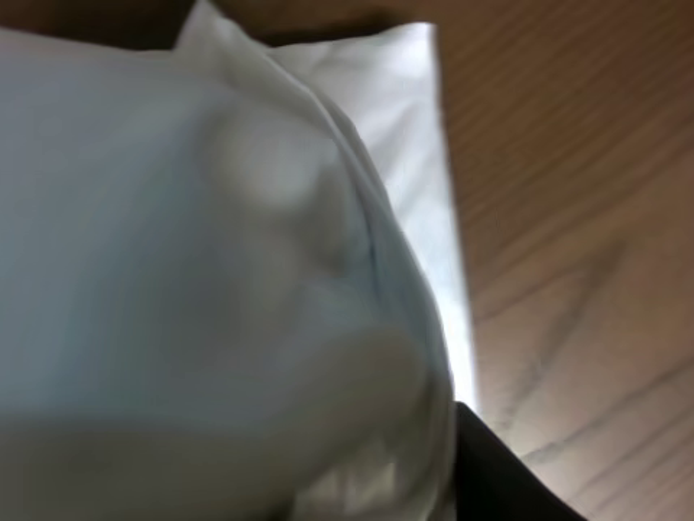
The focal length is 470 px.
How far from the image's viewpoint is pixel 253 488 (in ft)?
0.216

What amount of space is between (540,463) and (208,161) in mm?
179

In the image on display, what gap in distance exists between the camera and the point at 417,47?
17.9 centimetres

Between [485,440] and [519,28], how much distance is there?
0.167 metres

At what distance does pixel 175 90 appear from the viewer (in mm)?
168

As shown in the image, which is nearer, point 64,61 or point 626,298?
point 64,61

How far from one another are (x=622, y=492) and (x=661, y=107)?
16.3 centimetres

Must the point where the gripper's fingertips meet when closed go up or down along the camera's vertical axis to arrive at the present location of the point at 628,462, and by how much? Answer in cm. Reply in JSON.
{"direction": "down", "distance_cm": 5.2}

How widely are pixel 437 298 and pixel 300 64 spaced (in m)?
0.104

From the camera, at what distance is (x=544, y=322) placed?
189mm

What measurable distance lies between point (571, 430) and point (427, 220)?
108 millimetres

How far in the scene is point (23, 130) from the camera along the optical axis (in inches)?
6.59

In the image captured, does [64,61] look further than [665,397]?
No

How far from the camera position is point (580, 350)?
0.191 m

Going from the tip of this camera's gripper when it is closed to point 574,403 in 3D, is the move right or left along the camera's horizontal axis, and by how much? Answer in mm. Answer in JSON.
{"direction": "right", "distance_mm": 94}

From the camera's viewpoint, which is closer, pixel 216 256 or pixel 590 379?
pixel 216 256

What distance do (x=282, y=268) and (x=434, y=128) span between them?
8.1 cm

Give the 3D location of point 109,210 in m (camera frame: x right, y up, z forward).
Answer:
(-0.084, 0.018, 0.168)

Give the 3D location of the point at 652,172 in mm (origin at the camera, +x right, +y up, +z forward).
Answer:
(126, 36, 188)

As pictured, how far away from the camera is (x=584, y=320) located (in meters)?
0.190

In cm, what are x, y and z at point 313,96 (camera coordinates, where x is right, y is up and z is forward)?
(-1.2, 6.0, 17.2)

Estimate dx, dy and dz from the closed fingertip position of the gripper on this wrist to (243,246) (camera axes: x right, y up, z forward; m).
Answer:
(-0.037, 0.039, 0.068)

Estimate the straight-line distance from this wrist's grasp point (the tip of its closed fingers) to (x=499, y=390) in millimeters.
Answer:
114

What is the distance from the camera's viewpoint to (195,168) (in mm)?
169

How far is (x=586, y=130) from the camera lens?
185 mm
